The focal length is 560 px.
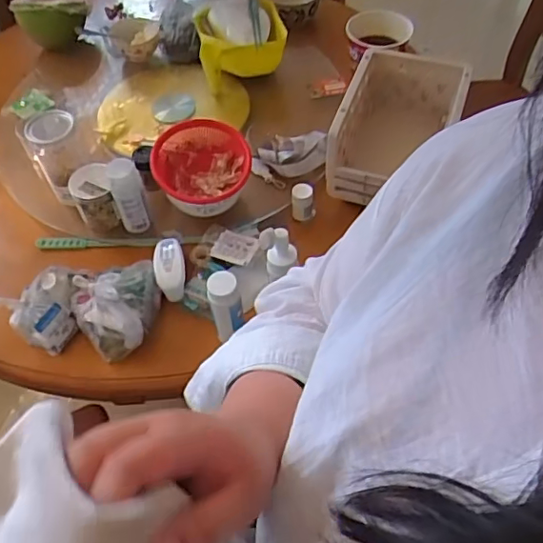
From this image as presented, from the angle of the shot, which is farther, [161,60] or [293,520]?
[161,60]

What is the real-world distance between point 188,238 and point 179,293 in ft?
0.440

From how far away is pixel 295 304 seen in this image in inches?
18.77

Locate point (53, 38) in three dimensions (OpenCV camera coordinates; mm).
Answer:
(-540, -578, 1377)

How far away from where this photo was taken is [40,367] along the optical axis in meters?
0.886

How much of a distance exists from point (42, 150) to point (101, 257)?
213 millimetres

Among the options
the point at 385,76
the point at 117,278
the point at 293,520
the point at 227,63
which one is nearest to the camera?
the point at 293,520

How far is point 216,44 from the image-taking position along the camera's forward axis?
112.8cm

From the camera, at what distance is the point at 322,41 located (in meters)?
1.321

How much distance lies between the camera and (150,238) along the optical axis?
1.011 m

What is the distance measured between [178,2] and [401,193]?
111.1cm

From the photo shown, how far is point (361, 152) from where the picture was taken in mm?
1049

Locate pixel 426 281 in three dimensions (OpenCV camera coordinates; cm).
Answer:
(8.6, 0.6, 30.9)

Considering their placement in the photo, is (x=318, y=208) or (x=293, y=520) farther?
(x=318, y=208)

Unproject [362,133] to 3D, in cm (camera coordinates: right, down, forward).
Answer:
(17.1, -25.9, 104.3)

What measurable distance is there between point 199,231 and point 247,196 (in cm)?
14.0

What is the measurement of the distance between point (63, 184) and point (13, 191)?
129mm

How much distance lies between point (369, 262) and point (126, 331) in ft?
1.886

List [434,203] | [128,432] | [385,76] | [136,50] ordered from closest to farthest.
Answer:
1. [128,432]
2. [434,203]
3. [385,76]
4. [136,50]

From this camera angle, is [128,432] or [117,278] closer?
[128,432]

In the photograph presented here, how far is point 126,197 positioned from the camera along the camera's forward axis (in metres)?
0.924

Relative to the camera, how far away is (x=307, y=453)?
1.075ft

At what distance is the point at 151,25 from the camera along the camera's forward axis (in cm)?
131.6
